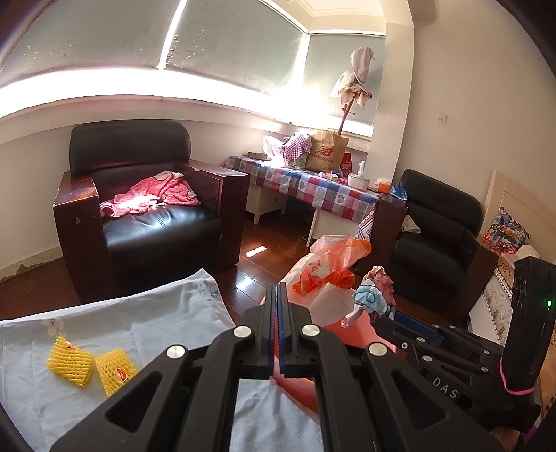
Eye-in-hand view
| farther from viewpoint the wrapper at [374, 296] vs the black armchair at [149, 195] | the black armchair |
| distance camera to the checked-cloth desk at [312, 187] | 1.462 meters |
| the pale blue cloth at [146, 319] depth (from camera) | 0.272 meters |
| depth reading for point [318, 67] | 1.820 meters |
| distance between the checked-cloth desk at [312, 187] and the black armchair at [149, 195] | 1.050 meters |
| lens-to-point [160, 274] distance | 0.828 meters |
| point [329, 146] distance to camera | 1.653 meters |
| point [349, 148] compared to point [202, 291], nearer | point [202, 291] |
